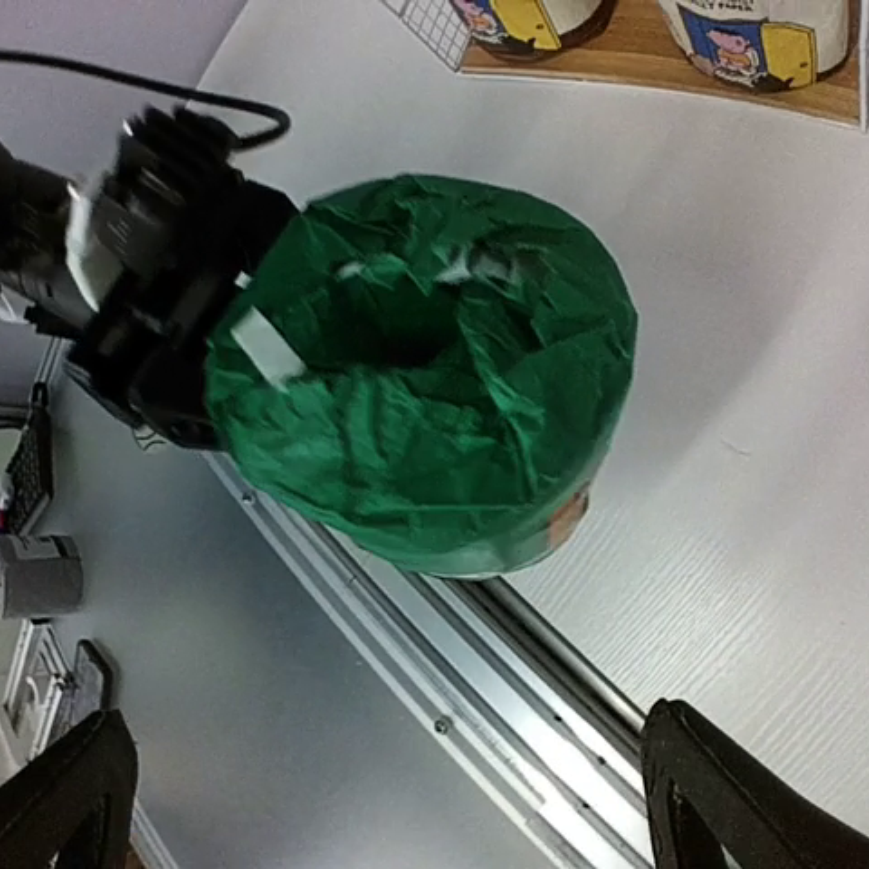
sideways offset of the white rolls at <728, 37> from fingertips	17.7 centimetres right
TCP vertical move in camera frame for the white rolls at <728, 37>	Up
